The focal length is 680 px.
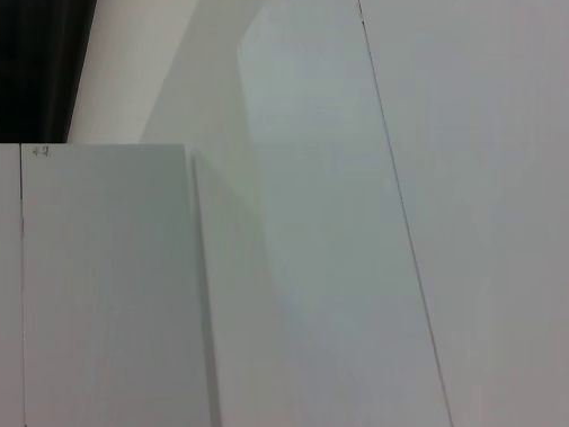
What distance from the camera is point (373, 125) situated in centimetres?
70.4

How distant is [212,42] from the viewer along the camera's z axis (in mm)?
1181

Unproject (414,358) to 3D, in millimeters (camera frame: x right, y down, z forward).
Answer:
(123, 138, 651)

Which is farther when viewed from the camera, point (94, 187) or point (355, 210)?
point (94, 187)

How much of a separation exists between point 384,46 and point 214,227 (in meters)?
0.575

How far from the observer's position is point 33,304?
1.311 m

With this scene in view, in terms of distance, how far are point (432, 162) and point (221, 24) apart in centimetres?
63.1

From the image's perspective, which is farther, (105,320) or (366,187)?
(105,320)

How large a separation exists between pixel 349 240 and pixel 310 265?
0.102 metres

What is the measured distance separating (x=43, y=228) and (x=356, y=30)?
875 millimetres

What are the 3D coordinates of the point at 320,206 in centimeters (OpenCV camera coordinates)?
(4.3, -0.8, 81.5)

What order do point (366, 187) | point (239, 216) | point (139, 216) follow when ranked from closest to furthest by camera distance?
point (366, 187), point (239, 216), point (139, 216)

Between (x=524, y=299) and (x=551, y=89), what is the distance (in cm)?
15.7

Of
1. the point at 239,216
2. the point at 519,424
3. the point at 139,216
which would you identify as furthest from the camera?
the point at 139,216

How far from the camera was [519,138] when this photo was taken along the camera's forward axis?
52.3 cm

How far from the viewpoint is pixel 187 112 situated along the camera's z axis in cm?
132.8

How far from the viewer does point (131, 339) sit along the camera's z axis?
1.298 m

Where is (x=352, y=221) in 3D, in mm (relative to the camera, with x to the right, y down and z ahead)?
(74, 9, 747)

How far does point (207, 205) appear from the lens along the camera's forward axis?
3.979 feet

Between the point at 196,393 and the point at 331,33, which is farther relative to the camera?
the point at 196,393

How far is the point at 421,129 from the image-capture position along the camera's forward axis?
631 millimetres

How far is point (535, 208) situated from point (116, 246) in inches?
39.26

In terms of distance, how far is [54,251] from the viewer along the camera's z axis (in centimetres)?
134.9
